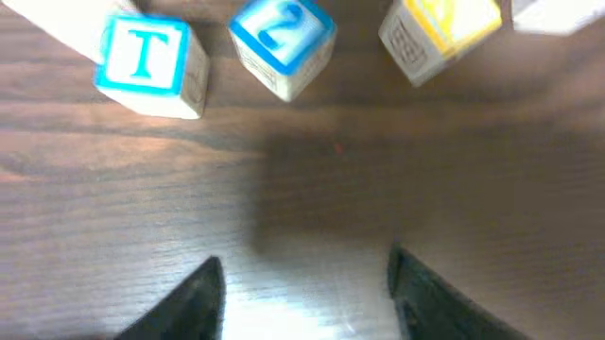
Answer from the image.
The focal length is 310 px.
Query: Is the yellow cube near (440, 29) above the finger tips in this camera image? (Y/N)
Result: Y.
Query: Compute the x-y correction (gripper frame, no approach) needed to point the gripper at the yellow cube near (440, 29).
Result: Right by 5 cm, then up by 7 cm.
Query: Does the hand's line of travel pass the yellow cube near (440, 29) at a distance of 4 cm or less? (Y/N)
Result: N.
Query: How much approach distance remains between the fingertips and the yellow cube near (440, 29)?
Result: 6 cm.
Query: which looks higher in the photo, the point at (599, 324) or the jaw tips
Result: The jaw tips.
